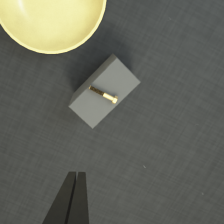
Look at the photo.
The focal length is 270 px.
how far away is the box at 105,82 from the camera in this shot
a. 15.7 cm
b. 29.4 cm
b. 29.4 cm
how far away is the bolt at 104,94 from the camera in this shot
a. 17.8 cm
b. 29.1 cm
b. 29.1 cm
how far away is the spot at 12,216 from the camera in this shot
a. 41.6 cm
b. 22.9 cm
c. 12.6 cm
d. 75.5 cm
a. 41.6 cm
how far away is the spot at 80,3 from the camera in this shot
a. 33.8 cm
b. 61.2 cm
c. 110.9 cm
a. 33.8 cm
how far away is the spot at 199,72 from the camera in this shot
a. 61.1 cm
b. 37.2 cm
b. 37.2 cm
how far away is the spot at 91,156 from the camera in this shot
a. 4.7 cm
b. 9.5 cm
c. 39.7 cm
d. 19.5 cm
c. 39.7 cm
